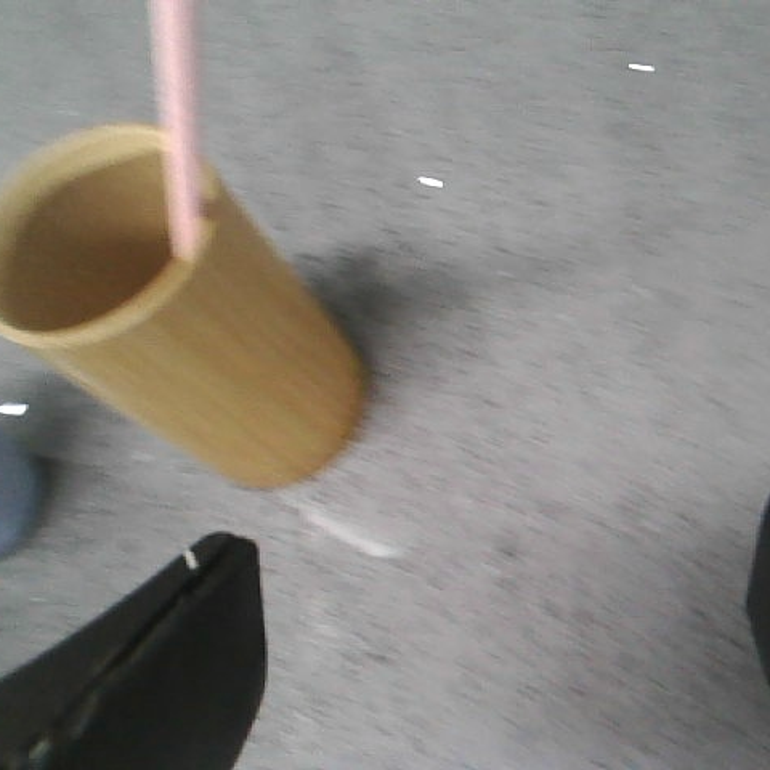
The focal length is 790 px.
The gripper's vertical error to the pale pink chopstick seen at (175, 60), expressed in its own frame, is 7.3 cm up.
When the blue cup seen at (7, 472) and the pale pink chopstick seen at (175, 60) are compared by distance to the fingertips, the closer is the pale pink chopstick.
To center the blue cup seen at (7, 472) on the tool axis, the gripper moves 20.8 cm left and 9.0 cm down.
